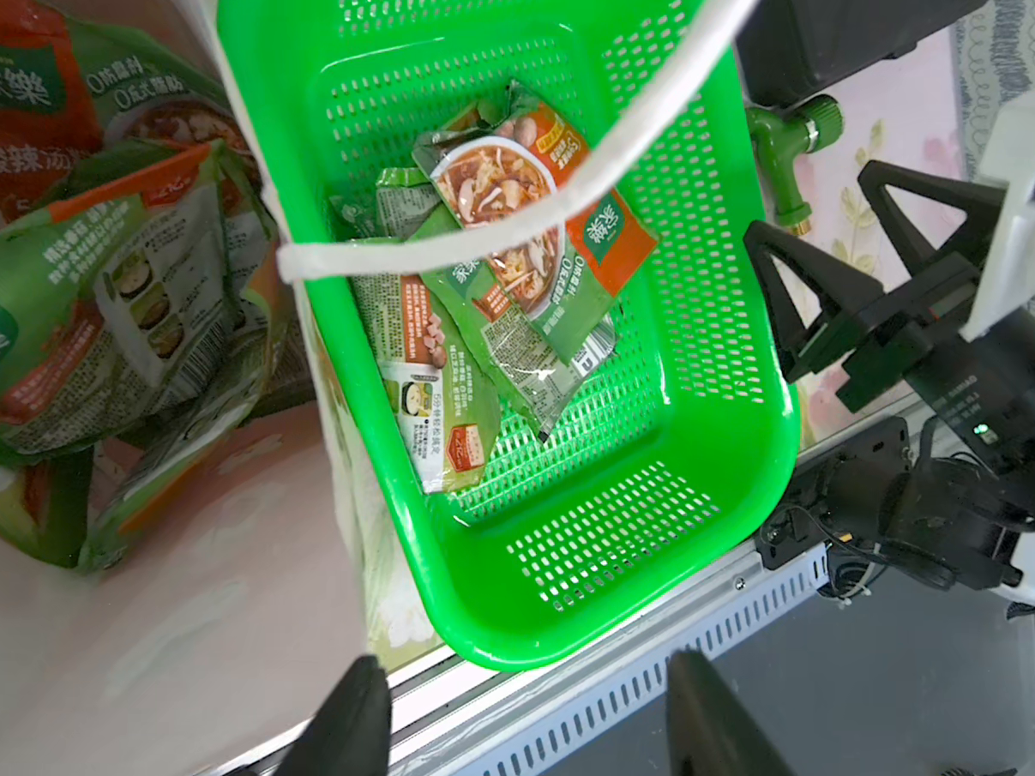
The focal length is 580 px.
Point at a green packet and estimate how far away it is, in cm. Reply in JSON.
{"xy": [68, 327], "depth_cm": 20.8}
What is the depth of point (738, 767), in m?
0.069
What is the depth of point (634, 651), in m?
0.472
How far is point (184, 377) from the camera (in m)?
0.261
